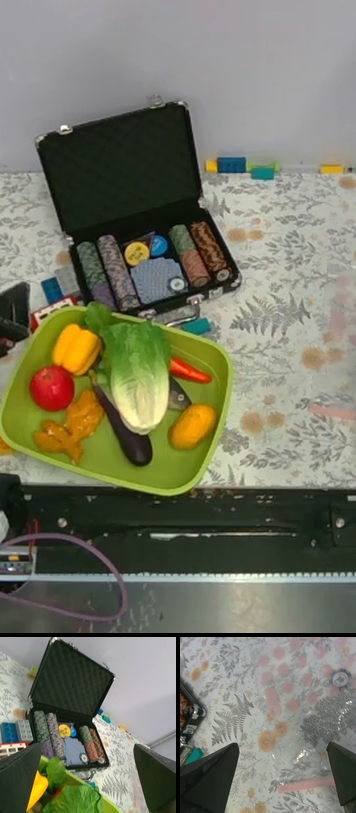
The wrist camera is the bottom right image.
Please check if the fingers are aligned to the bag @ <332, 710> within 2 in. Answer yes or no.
no
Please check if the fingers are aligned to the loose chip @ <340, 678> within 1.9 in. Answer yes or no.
no
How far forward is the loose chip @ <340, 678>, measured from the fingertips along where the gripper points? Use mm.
The loose chip @ <340, 678>: 171 mm.
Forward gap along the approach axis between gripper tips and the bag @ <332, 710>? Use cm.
12.6 cm.
